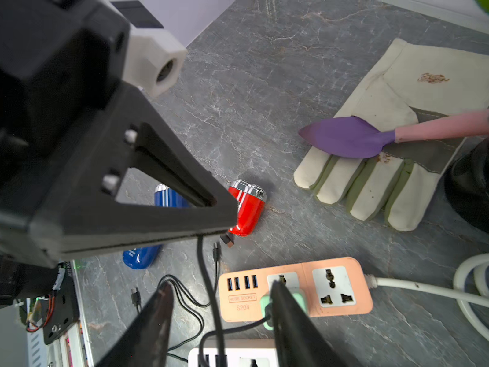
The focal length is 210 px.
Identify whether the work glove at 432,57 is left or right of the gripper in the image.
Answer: right
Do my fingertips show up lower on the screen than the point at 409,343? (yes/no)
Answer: No
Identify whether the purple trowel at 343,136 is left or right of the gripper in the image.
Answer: right
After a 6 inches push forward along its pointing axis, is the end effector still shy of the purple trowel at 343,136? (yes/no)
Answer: Yes
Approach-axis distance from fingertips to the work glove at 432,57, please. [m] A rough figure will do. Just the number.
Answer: 0.26
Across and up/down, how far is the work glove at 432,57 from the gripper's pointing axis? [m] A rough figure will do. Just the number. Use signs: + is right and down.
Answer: (0.29, -0.10)
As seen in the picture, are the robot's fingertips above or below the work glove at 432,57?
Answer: Below
